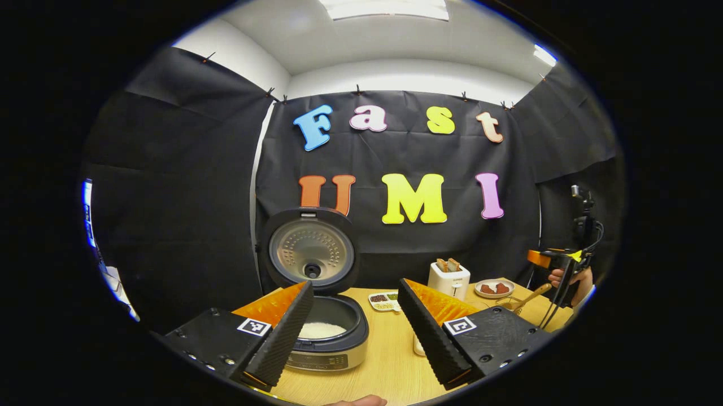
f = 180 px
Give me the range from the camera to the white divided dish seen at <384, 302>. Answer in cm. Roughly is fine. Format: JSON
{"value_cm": 57}
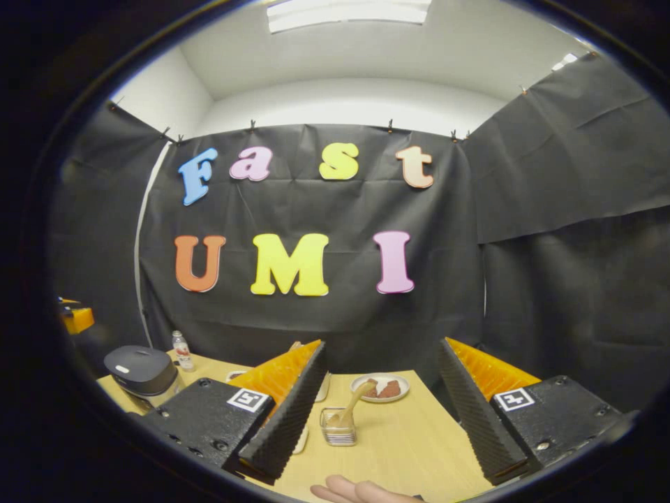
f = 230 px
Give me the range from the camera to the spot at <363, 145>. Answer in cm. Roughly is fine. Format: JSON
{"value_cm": 115}
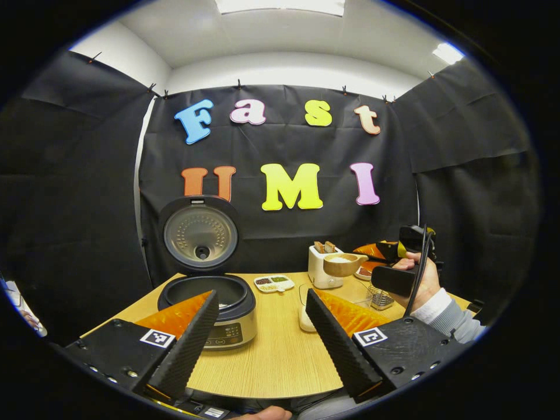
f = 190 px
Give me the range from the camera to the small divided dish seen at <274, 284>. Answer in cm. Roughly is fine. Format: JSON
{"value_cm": 68}
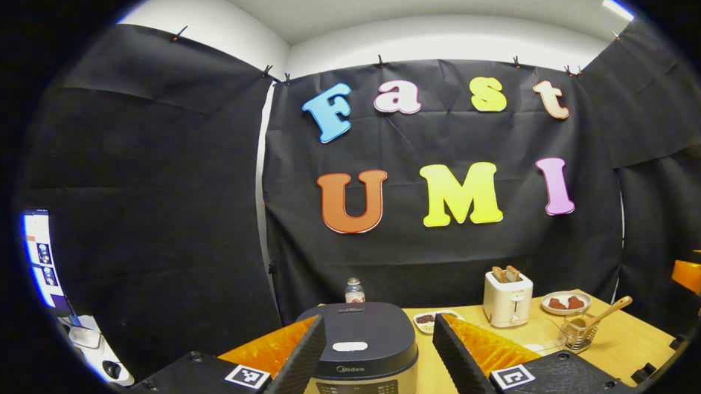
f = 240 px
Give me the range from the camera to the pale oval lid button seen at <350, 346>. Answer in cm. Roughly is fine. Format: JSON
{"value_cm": 27}
